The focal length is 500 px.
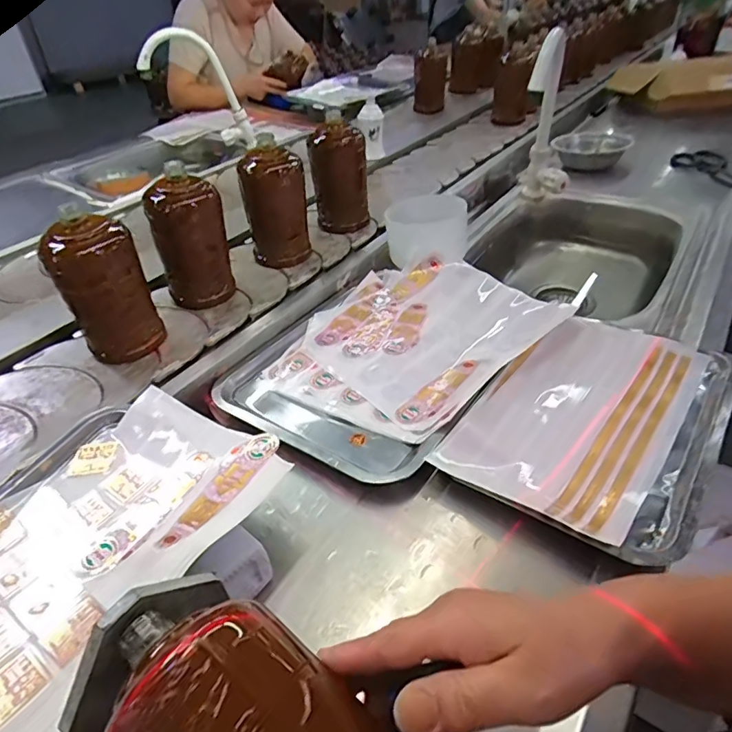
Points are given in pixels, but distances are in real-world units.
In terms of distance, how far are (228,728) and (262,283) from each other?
63.1 centimetres

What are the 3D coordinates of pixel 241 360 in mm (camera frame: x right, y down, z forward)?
(-154, -7, 620)

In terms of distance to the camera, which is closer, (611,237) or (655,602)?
(655,602)

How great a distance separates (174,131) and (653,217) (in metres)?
1.329

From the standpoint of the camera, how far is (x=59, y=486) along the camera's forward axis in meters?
0.431

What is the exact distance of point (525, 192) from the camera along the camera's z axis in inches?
41.03

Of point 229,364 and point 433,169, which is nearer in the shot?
point 229,364

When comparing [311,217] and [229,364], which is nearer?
[229,364]

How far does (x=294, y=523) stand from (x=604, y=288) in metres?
0.782

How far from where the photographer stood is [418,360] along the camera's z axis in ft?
1.997

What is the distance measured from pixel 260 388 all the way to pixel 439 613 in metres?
0.387

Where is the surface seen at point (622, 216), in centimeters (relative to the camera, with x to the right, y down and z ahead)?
(52.4, -30.5, 102.2)

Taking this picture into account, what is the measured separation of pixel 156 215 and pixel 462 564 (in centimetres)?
52.6

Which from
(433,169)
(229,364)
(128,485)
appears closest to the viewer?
(128,485)

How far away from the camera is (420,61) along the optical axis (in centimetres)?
149.3

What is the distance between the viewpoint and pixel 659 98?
5.503ft

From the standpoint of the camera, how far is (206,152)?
1.437 metres

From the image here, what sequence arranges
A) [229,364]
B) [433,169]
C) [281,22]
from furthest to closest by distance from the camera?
[281,22] → [433,169] → [229,364]

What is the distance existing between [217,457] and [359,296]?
372 millimetres

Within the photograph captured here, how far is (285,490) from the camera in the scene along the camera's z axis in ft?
1.567

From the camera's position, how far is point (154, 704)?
0.674ft

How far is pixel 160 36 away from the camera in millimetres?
1199

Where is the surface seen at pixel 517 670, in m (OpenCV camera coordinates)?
(0.064, 0.129, 0.212)
